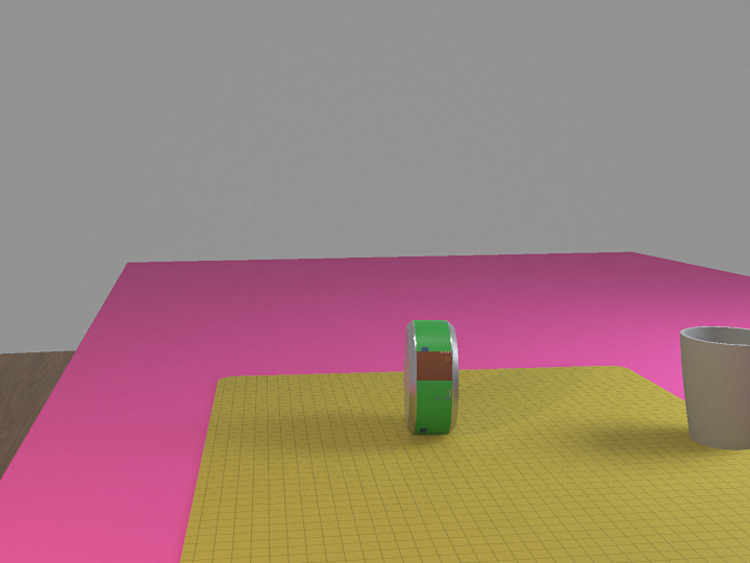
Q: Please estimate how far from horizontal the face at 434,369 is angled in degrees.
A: 68
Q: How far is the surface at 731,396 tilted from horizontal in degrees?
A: 82
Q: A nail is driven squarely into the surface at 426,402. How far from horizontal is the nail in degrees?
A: 11
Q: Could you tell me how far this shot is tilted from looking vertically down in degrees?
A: 82
